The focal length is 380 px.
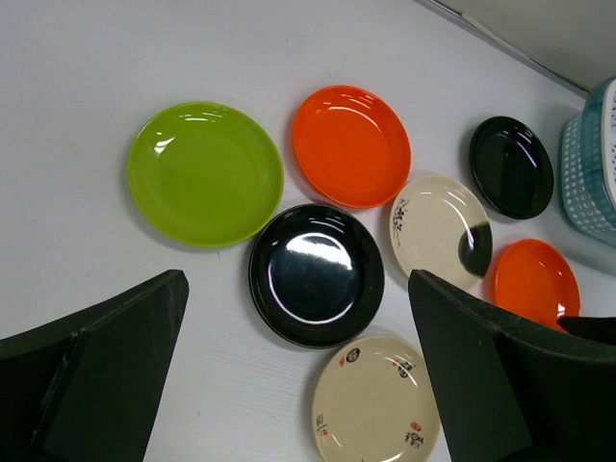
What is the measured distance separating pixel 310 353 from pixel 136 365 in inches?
11.59

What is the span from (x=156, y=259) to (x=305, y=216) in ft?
0.50

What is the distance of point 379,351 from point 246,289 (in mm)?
161

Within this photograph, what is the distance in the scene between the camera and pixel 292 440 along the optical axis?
0.36 m

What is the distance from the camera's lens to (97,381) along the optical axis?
0.292 ft

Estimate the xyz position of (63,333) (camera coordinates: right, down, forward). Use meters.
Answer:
(-0.056, 0.022, 0.084)

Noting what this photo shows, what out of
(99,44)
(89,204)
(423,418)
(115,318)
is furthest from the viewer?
(423,418)

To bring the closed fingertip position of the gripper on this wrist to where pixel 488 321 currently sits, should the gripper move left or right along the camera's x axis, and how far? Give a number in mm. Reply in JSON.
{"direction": "right", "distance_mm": 48}

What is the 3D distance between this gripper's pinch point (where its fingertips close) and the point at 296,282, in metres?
0.24

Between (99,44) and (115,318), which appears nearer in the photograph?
(115,318)

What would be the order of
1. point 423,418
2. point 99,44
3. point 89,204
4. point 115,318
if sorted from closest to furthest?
point 115,318, point 89,204, point 99,44, point 423,418

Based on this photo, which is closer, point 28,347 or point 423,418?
point 28,347

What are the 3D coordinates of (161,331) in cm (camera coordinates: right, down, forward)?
(-5.0, 3.2, 12.5)

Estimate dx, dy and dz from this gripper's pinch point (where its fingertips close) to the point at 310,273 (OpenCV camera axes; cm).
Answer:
(0.5, 2.3, 24.8)

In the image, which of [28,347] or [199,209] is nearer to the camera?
[28,347]

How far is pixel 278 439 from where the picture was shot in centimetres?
36.0

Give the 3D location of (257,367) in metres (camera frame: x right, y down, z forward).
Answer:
(-0.052, 0.127, 0.366)

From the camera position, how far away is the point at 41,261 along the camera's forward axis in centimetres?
32.1

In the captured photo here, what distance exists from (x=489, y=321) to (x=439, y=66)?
0.52 metres

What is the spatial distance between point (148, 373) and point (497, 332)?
10.0 centimetres

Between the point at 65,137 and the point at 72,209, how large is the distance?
6.9 centimetres

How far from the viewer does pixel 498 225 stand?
0.51 m

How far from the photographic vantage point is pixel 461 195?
0.49 m

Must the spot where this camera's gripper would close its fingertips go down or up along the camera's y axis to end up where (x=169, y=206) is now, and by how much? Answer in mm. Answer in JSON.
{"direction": "up", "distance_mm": 45}

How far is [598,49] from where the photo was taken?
584 millimetres

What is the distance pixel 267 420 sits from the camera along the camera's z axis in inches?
14.15

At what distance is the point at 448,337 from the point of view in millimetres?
110
